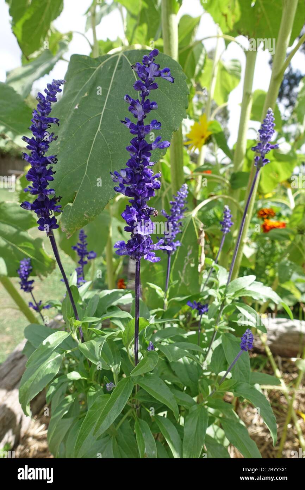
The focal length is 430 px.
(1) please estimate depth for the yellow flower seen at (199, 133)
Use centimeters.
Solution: 69.8 centimeters.
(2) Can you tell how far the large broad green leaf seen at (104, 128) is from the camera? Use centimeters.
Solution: 40.0 centimeters.
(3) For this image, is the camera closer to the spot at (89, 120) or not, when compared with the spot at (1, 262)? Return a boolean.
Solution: True
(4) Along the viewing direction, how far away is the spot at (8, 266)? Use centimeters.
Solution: 58.4 centimeters.
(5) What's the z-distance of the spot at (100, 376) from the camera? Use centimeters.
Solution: 44.8 centimeters.
